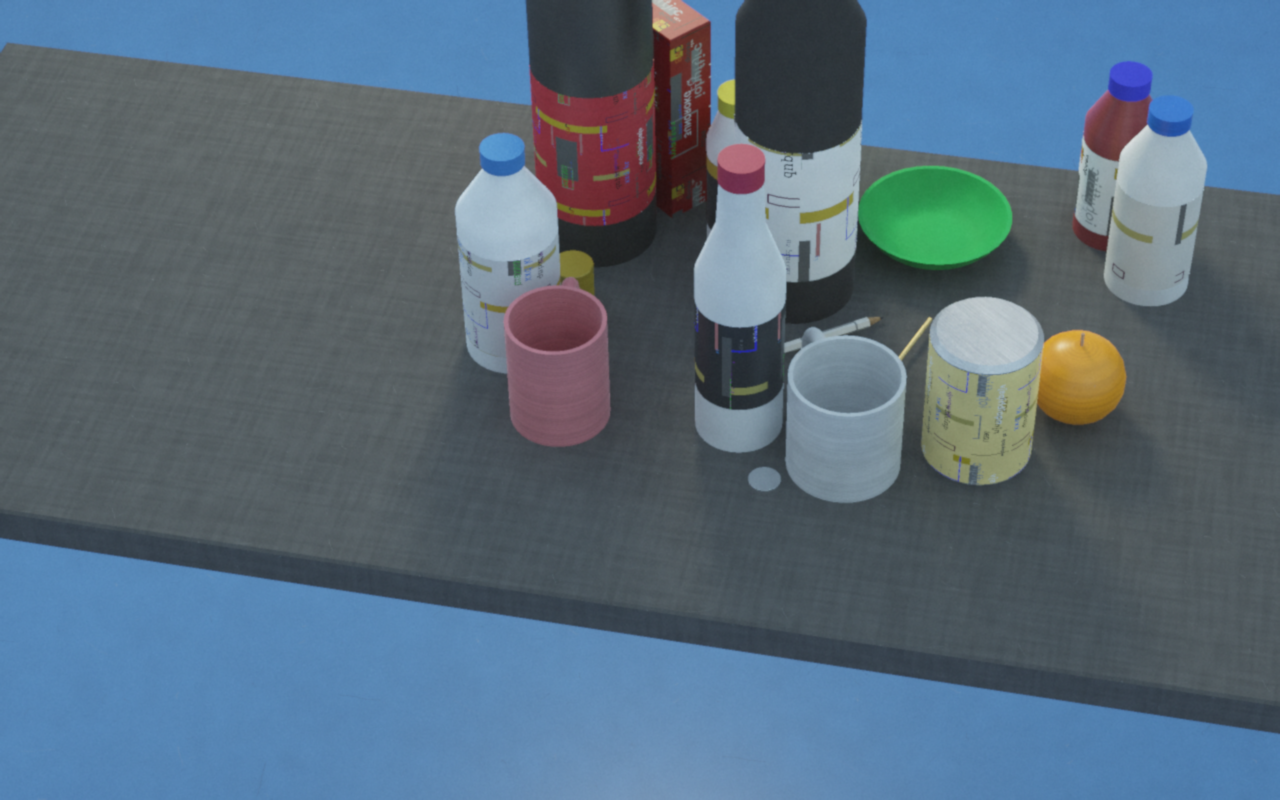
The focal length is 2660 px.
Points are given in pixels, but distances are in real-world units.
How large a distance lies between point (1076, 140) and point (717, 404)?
53.20 inches

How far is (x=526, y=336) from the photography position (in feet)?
5.980

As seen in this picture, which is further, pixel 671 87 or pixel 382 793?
pixel 382 793

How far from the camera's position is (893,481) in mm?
1784

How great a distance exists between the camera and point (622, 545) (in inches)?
68.81

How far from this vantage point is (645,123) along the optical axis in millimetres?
1884

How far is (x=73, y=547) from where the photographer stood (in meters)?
1.791

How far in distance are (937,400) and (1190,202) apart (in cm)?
25.4

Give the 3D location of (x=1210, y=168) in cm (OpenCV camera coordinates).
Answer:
(64.1, -26.0, 298.3)

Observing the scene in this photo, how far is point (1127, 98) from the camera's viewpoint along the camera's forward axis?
6.138 ft

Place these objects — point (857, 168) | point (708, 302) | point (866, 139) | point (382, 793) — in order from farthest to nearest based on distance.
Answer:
point (866, 139) > point (382, 793) > point (857, 168) > point (708, 302)

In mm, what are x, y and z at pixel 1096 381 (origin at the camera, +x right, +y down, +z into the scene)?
(306, -12, 1781)

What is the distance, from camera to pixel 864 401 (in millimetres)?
1806

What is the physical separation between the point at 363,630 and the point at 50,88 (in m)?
0.642

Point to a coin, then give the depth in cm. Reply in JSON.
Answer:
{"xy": [764, 479], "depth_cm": 178.6}

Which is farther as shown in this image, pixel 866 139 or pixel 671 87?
pixel 866 139

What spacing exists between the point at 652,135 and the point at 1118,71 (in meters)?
0.333

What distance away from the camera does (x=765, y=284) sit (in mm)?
1713
